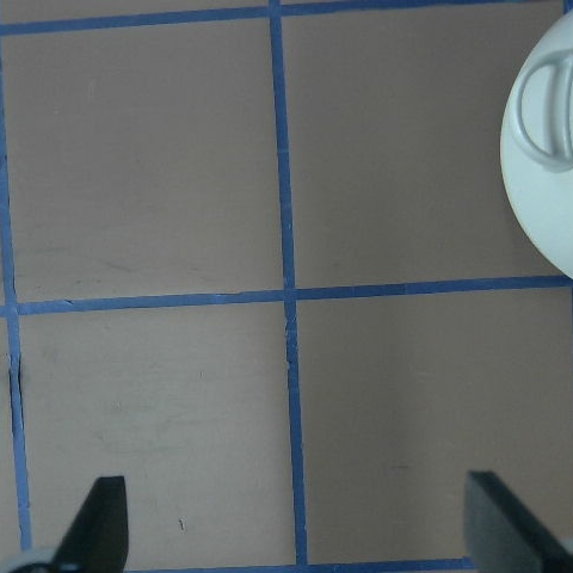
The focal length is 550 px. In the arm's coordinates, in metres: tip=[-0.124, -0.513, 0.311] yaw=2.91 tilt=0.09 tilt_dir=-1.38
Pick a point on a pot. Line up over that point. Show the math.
Pot: pixel (555, 178)
Spot straight below the gripper: (277, 349)
Offset right in the image ≈ 0.181 m
Offset up in the image ≈ 0.124 m
Image right, in the arm's axes = (cos(yaw), sin(yaw)) = (cos(2.91), sin(2.91)) = (-0.973, 0.230)
Image up, in the arm's axes = (-sin(yaw), cos(yaw)) = (-0.230, -0.973)
Move = offset right × image right + offset up × image up = 0.181 × (-0.973, 0.230) + 0.124 × (-0.230, -0.973) = (-0.205, -0.079) m
Target = tip + move = (-0.124, -0.513) + (-0.205, -0.079) = (-0.329, -0.592) m
Length of the move = √((-0.205)² + (-0.079)²) = 0.220 m
Already lined up (within 0.02 m)? 0.220 ≥ 0.02, so no
